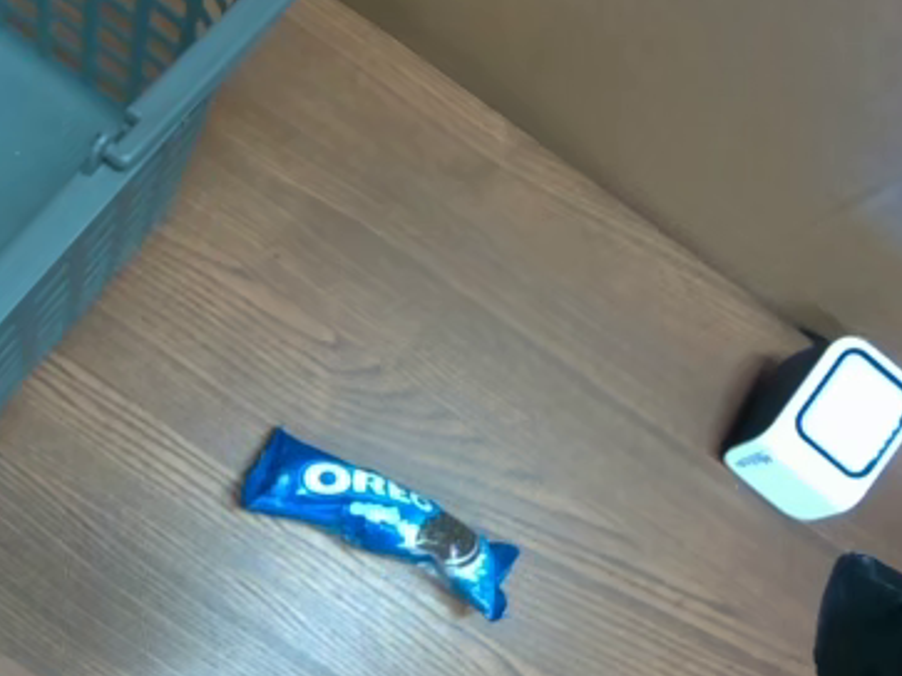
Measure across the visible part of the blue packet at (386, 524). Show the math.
Real size ≈ 17.8 cm
Opposite edges: (255, 464), (503, 579)
Size in pixels = √((503 − 255)² + (579 − 464)²) = 273 px
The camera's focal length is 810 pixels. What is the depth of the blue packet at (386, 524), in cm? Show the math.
Distance = focal length × real size ÷ size in pixels = 810 × 17.8 ÷ 273 = 52.8 cm
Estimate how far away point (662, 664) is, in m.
0.584
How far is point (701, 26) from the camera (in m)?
0.547
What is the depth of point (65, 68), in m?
0.560
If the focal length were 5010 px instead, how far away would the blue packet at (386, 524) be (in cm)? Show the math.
Distance = focal length × real size ÷ size in pixels = 5010 × 17.8 ÷ 273 = 326.7 cm
